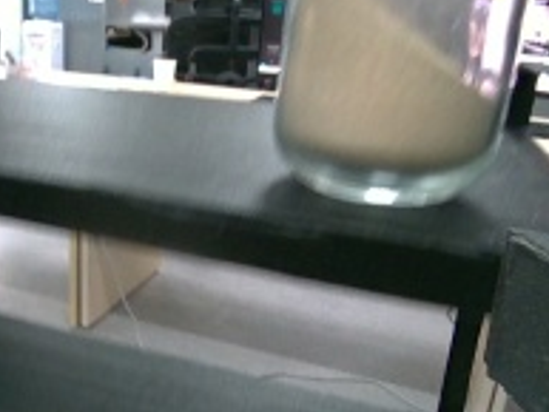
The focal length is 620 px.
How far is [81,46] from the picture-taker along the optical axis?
4.645 m

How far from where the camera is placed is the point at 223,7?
241.1 centimetres

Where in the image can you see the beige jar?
(396, 41)

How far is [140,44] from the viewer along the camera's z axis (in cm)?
481.2

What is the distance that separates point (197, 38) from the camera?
8.076 ft

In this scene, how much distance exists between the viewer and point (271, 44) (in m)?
1.787
